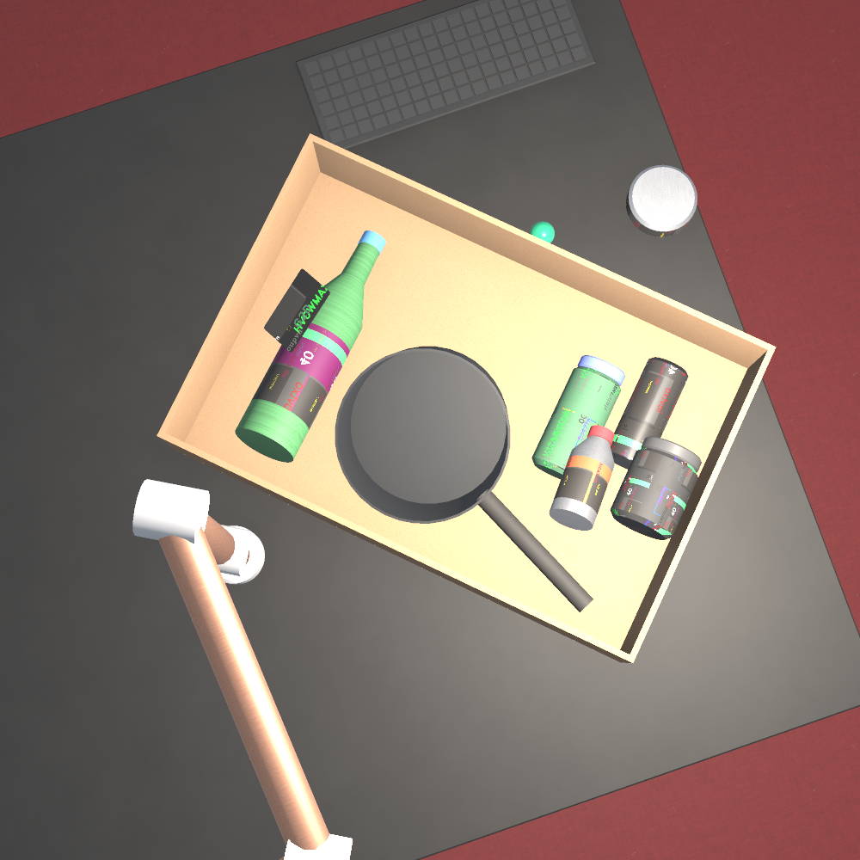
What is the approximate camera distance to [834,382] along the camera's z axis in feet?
8.799

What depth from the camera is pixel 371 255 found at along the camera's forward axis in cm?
184.6

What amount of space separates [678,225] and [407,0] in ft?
3.700

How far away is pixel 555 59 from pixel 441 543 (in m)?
0.627

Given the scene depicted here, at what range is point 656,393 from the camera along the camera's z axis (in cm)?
181.0

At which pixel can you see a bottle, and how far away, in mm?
[584,481], 1734 mm

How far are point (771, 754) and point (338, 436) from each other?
4.031 ft

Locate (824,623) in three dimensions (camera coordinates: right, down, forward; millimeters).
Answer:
(474, 233, 1825)

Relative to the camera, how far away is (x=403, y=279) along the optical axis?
6.191 feet

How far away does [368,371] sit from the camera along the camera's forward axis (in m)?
1.732

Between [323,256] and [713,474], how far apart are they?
552 millimetres

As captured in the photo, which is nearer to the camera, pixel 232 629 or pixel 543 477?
pixel 232 629

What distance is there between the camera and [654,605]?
171.0cm

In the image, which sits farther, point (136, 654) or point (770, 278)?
point (770, 278)

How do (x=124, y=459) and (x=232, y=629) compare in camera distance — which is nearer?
(x=232, y=629)

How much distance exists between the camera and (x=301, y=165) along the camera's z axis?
179.3 centimetres

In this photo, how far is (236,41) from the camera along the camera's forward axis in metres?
2.782

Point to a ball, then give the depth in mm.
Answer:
(543,231), 1866 mm

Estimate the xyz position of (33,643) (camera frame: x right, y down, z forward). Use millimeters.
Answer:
(-477, 257, 1828)
